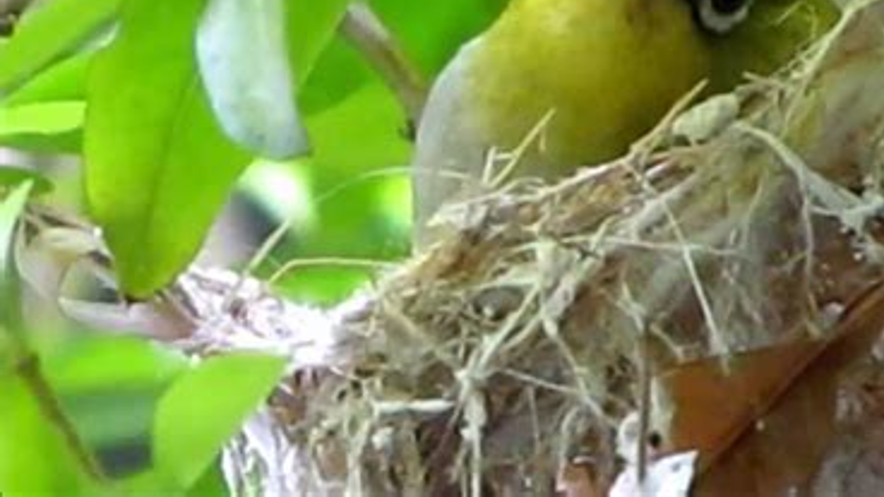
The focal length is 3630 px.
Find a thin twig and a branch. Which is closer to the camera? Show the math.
Thin twig: at (56, 414), depth ~ 37.5 cm
Branch: at (385, 56), depth ~ 44.4 cm
Depths: 37.5 < 44.4
Closer to the camera: thin twig
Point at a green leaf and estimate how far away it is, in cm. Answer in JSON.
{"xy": [210, 411], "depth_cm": 35.0}
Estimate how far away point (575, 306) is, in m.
0.38
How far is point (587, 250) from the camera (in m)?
0.38
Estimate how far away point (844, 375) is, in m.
0.37
